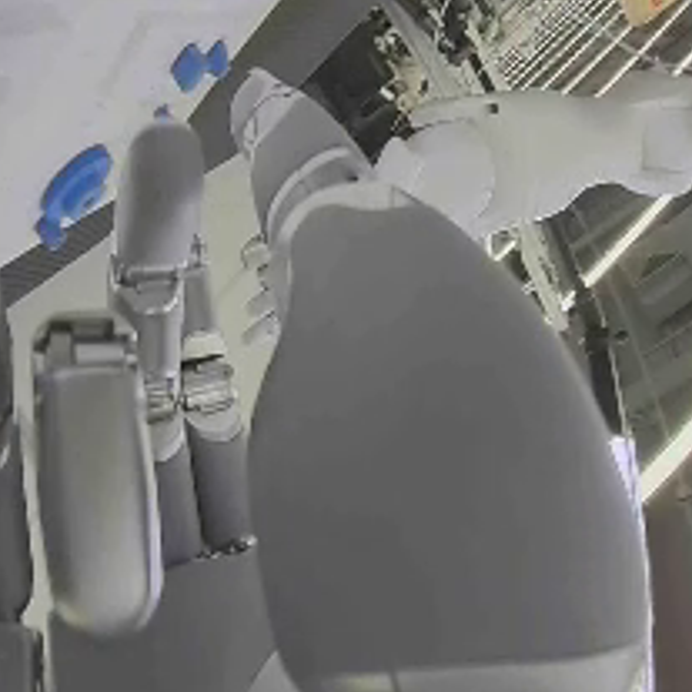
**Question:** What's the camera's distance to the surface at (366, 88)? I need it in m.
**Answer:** 1.735 m.

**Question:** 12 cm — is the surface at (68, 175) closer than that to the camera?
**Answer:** No.

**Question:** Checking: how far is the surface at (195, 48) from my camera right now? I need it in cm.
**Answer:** 24.9 cm.

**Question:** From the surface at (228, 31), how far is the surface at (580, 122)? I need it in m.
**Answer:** 0.383 m.

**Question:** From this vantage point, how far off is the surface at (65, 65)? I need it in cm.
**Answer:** 16.7 cm.

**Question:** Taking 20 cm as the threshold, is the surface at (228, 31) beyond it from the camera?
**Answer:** Yes.

